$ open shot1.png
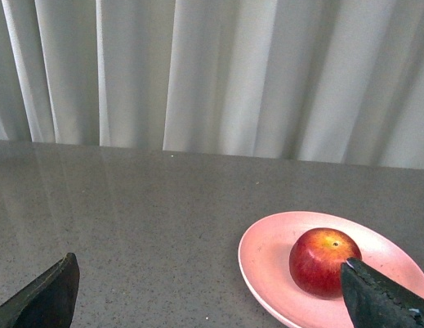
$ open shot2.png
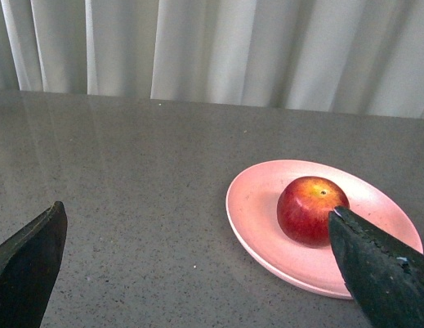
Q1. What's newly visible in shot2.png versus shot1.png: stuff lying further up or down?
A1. Down

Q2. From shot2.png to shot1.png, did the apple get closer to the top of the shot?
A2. No

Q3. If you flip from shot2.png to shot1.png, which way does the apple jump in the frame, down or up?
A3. Down

